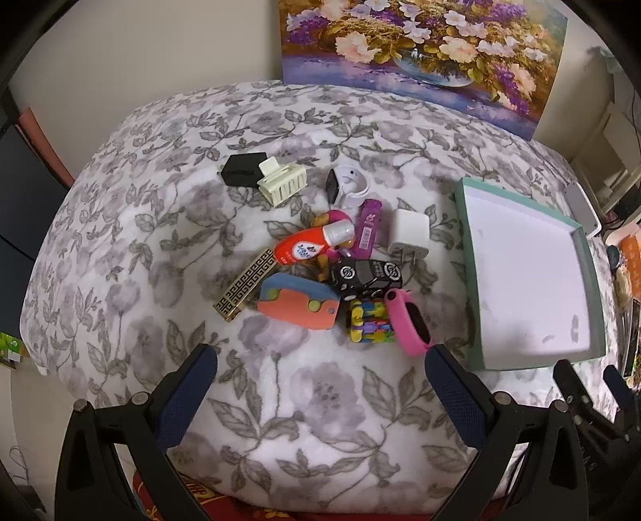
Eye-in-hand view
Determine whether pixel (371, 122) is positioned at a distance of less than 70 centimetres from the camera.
yes
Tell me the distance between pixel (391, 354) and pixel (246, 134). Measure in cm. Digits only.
37.5
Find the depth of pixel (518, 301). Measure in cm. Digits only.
22.3
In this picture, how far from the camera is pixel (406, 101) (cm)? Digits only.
37.8
